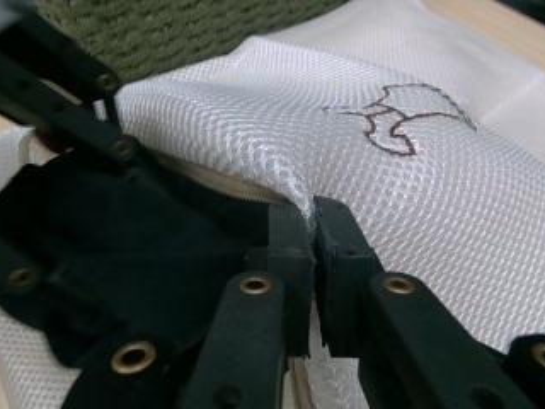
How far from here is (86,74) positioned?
143 mm

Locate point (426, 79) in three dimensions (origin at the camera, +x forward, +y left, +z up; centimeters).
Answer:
(32.4, -13.6, 11.0)

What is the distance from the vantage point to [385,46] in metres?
0.350

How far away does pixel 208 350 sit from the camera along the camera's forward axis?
0.183ft

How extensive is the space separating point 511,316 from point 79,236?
190 millimetres

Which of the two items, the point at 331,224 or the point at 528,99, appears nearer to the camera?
the point at 331,224

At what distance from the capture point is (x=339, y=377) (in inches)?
3.73

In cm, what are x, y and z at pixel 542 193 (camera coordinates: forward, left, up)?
(18.8, -13.9, 0.6)

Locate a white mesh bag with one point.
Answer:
[458, 196]

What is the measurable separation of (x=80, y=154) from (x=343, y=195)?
10.2 centimetres

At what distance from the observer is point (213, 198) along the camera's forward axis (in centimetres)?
14.0

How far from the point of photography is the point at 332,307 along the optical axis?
0.257ft

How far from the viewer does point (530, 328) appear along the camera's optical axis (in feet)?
0.560

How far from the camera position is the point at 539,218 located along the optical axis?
18.4 cm

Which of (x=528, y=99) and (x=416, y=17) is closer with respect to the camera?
(x=528, y=99)

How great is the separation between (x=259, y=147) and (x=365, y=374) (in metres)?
0.077

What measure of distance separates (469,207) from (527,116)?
0.201 m
